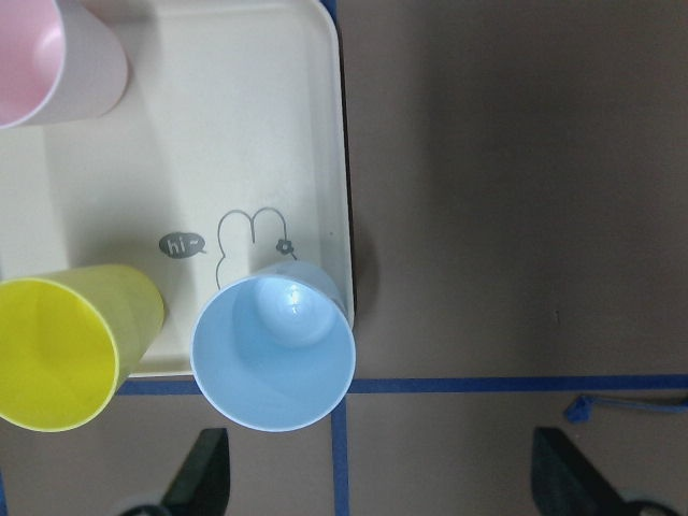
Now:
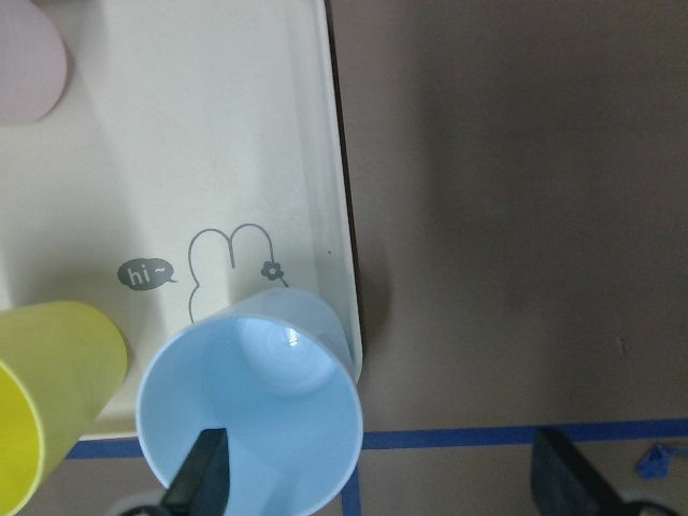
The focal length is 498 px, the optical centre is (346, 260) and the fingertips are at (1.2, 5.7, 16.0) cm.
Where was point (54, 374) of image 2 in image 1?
[119, 319]
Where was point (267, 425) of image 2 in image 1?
[278, 367]
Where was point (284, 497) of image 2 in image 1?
[288, 413]
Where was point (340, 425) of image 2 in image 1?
[335, 365]
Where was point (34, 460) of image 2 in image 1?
[109, 381]
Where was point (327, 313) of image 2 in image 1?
[329, 281]
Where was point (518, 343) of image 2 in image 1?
[480, 311]
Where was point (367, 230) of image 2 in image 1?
[363, 216]
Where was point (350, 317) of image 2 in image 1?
[346, 287]
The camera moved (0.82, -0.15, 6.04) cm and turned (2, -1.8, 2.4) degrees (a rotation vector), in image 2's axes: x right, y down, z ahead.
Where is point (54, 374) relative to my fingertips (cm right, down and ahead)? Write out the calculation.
In image 1: (119, 319)
Lens distortion: small
With the camera's turn undone = (119, 319) rotated by (-2, 1.8, -2.4) degrees = (140, 345)
Parallax in x = 140 - 54 = 86 px
Pixels from centre = 140 - 346 = -206 px
Depth = (focal length · move right - pixels from centre · move ahead) / parallax = (498 · 0.82 - (-206) · 6.04) / 86 = (408.36 - (-1244.24)) / 86 = 1652.6 / 86 = 19.2 cm
Right of the camera = (x - centre x) · depth / focal length = (54 - 346) · 19.2 / 498 = -11.3 cm
Down from the camera = (y - centre y) · depth / focal length = (374 - 260) · 19.2 / 498 = 4.4 cm
From the fingertips = (right, down, depth) - fingertips = (-11.3, 4.4, 19.2) - (1.2, 5.7, 16.0) = (-12.5, -1.3, 3.2) cm
If I closed now, would that point be between the fingertips? no
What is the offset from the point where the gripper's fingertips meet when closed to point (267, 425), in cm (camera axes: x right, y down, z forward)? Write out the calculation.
In image 1: (278, 367)
Lens distortion: small
With the camera's turn undone = (278, 367) rotated by (-2, 1.8, -2.4) degrees = (298, 387)
Parallax in y = 387 - 425 = -38 px
Pixels from centre = 387 - 260 = 127 px
Depth = (focal length · move down - pixels from centre · move ahead) / parallax = (498 · (-0.15) - 127 · 6.04) / (-38) = (-74.7 - 767.08) / (-38) = -841.78 / (-38) = 22.2 cm
Right of the camera = (x - centre x) · depth / focal length = (267 - 346) · 22.2 / 498 = -3.5 cm
Down from the camera = (y - centre y) · depth / focal length = (425 - 260) · 22.2 / 498 = 7.4 cm
From the fingertips = (right, down, depth) - fingertips = (-3.5, 7.4, 22.2) - (1.2, 5.7, 16.0) = (-4.7, 1.7, 6.2) cm
If I closed now, would that point be between the fingertips? no
